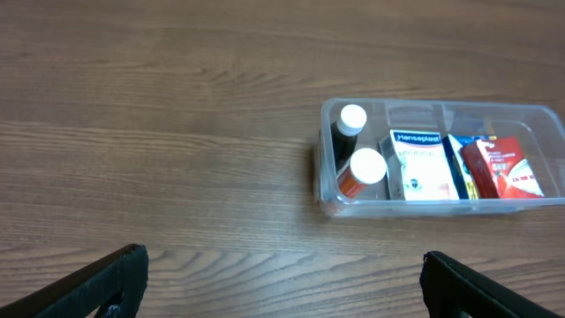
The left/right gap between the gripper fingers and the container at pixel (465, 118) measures 247 mm to the right.
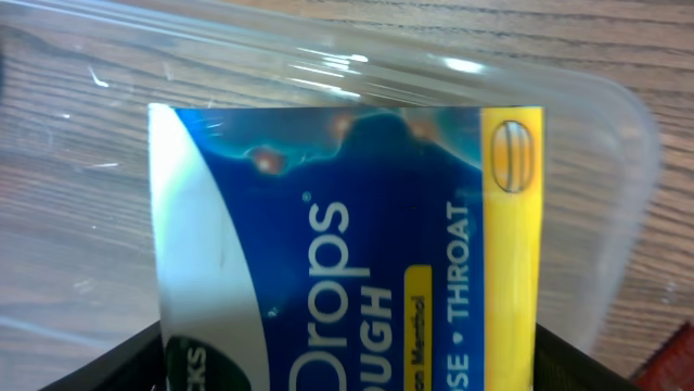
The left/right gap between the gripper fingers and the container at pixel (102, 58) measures 128 mm to the left.
